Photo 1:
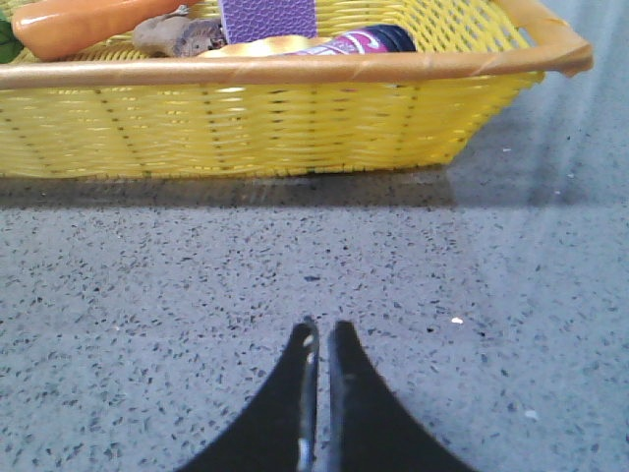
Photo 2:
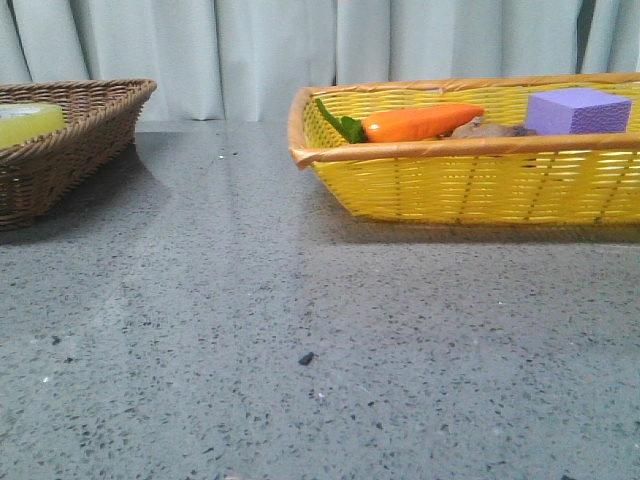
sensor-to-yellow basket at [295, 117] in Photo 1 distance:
198 mm
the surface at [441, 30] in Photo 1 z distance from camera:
302 mm
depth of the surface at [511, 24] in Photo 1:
208 mm
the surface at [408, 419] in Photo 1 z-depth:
75 mm
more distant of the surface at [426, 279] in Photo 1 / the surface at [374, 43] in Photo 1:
the surface at [374, 43] in Photo 1
